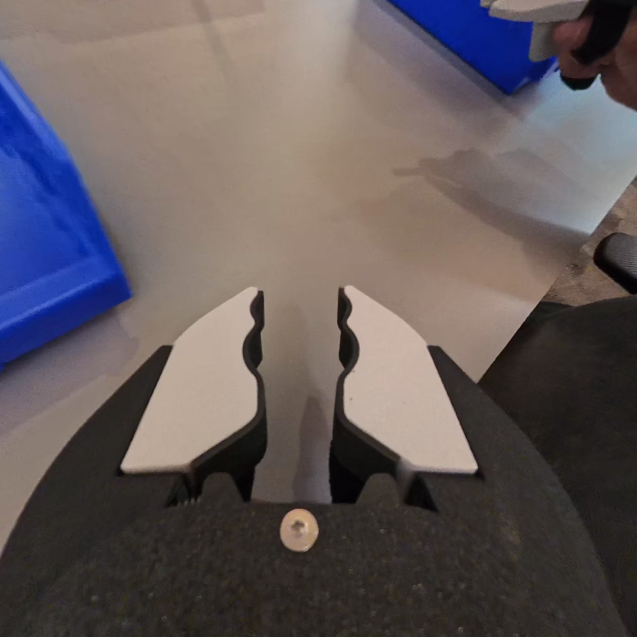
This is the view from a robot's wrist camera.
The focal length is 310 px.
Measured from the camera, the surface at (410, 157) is 310 mm away.
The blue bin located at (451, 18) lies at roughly 396 mm from the camera.
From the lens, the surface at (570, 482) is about 186 mm away.
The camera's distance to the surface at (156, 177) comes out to 224 mm.
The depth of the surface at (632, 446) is 173 mm.
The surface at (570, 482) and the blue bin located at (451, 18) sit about 518 mm from each other.
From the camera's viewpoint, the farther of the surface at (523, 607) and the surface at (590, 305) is the surface at (590, 305).
